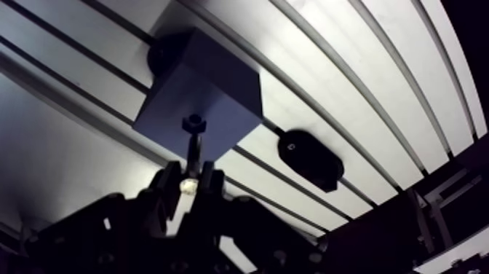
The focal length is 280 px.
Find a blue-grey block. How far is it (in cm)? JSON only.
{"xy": [206, 84], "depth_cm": 18.4}
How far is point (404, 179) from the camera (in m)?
0.364
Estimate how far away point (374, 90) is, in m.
0.263
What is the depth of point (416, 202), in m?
1.889
